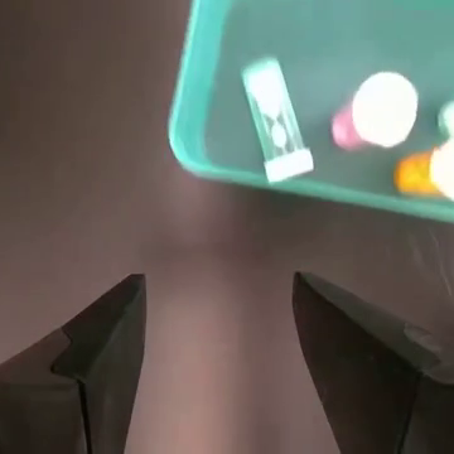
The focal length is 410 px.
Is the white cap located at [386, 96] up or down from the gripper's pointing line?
Move up.
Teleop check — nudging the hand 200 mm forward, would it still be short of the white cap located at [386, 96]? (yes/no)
No.
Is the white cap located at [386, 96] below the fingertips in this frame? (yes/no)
No.
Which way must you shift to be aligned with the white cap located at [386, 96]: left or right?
Right, that's it.
